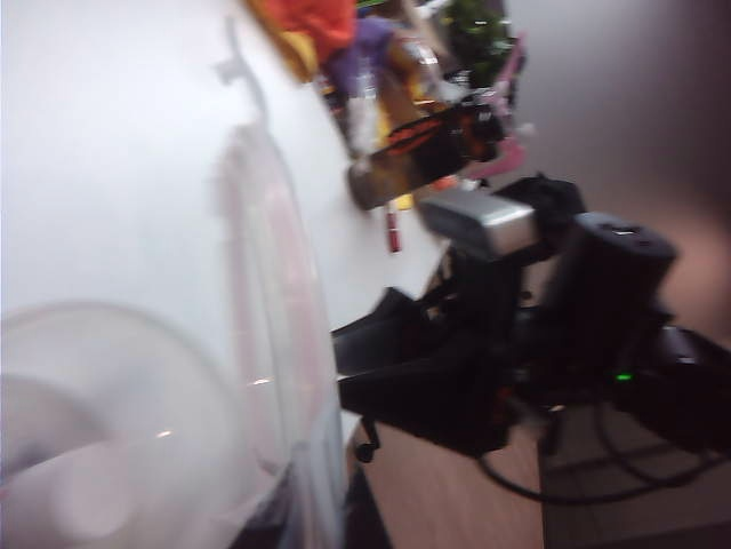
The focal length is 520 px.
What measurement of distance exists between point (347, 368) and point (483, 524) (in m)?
2.82

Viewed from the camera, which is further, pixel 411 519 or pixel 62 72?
pixel 411 519

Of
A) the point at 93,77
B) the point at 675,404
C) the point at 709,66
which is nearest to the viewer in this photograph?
the point at 675,404

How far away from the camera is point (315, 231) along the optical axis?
1.901ft

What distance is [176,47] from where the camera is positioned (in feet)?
1.49

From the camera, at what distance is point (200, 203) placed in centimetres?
40.9

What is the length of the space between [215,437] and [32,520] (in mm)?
161

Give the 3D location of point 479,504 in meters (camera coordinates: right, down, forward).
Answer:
(0.560, 1.235, 2.810)

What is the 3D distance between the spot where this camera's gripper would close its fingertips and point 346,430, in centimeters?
39.9

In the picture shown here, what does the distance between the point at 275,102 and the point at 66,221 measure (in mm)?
357

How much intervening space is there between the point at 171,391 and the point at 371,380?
0.14 meters

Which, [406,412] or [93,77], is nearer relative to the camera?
[406,412]

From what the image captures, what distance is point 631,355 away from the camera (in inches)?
12.77

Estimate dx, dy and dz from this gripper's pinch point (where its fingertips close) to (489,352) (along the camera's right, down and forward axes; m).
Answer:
(0.066, 0.000, 0.162)

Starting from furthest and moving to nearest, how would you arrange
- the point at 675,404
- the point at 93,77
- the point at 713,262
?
the point at 713,262, the point at 93,77, the point at 675,404

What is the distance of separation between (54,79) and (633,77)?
427.2 cm

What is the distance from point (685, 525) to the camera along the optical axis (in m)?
2.57

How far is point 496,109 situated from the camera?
0.67 m

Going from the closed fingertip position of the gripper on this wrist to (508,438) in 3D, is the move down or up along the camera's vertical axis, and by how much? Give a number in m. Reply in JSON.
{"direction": "down", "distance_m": 0.042}

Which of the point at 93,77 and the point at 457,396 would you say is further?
the point at 93,77

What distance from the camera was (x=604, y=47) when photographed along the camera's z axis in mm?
3750

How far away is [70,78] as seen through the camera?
13.01 inches

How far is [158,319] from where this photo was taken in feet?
1.07

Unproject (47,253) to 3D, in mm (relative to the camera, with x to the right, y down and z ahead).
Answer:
(-173, -12, 275)

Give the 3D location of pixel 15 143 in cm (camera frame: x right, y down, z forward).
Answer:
(-19.3, -7.1, 27.9)

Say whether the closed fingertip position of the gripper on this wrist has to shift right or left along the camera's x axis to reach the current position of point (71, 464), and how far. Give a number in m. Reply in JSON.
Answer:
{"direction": "left", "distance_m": 0.096}

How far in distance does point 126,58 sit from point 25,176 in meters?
0.15
